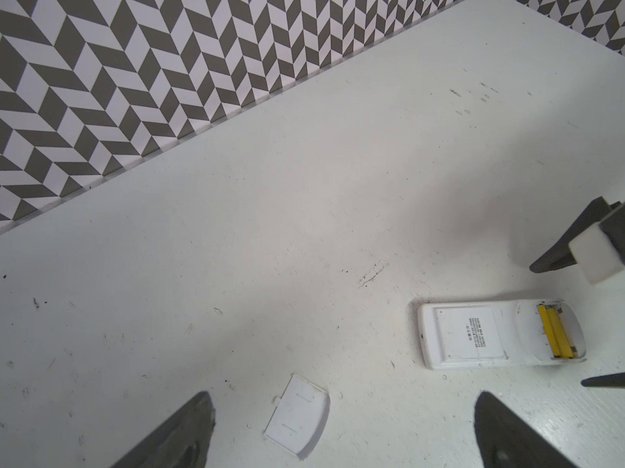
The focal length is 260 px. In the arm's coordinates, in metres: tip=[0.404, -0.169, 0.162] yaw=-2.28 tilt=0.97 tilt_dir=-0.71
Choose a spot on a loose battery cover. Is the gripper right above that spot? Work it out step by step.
Loose battery cover: pixel (297, 421)
Going straight down, the gripper lands at: (338, 410)
Error right in the image ≈ -0.034 m
Error up in the image ≈ -0.008 m
Image right, in the arm's axes = (cos(yaw), sin(yaw)) = (cos(-2.28), sin(-2.28)) = (-0.651, -0.759)
Image up, in the arm's axes = (-sin(yaw), cos(yaw)) = (0.759, -0.651)
Move = error right × image right + error up × image up = -0.034 × (-0.651, -0.759) + (-0.008) × (0.759, -0.651) = (0.016, 0.031) m
New position = tip + move = (0.404, -0.169) + (0.016, 0.031) = (0.420, -0.138) m
Length of the move = √(0.016² + 0.031²) = 0.035 m
Lined up (within 0.02 m)? 0.035 ≥ 0.02, so no
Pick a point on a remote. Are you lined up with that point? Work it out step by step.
Remote: pixel (498, 338)
Going straight down, the gripper lands at: (338, 410)
Error right in the image ≈ 0.147 m
Error up in the image ≈ 0.054 m
Image right, in the arm's axes = (cos(yaw), sin(yaw)) = (cos(-2.28), sin(-2.28)) = (-0.651, -0.759)
Image up, in the arm's axes = (-sin(yaw), cos(yaw)) = (0.759, -0.651)
Move = error right × image right + error up × image up = 0.147 × (-0.651, -0.759) + 0.054 × (0.759, -0.651) = (-0.055, -0.147) m
New position = tip + move = (0.404, -0.169) + (-0.055, -0.147) = (0.349, -0.316) m
Length of the move = √((-0.055)² + (-0.147)²) = 0.157 m
Lined up (within 0.02 m)? 0.157 ≥ 0.02, so no
